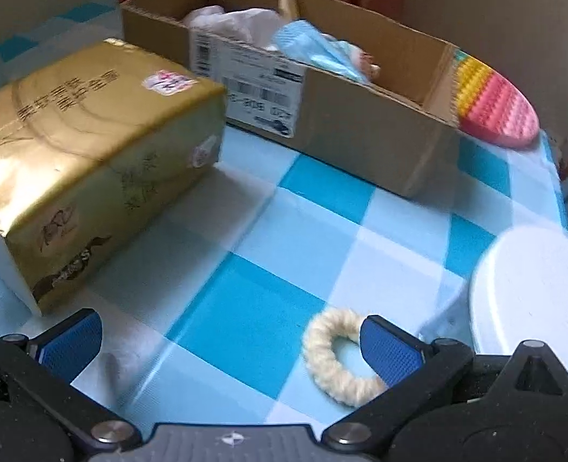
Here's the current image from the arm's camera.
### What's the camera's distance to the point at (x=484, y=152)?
0.323 metres

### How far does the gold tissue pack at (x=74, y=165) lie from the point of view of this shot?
0.132 metres

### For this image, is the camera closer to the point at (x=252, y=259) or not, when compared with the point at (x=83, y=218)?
nope

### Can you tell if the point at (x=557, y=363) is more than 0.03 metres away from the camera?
yep

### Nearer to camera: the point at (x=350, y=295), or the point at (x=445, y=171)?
the point at (x=350, y=295)

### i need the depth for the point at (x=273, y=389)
0.156 metres

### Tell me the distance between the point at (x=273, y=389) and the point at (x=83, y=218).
0.103 metres

